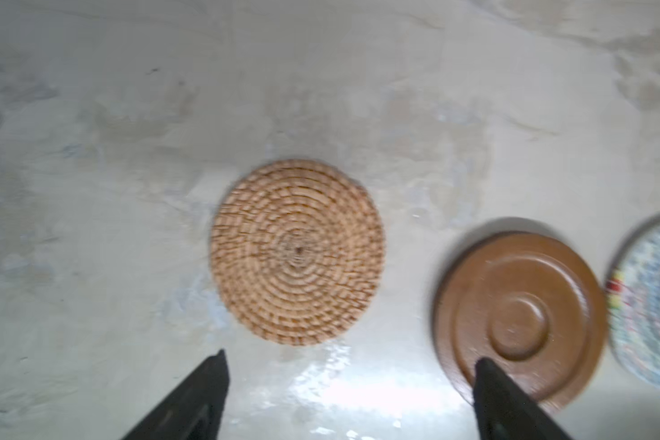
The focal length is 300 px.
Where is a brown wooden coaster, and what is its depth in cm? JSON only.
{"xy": [520, 310], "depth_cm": 18.7}
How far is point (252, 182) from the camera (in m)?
0.18
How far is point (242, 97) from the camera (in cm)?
18.4
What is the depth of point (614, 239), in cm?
19.5
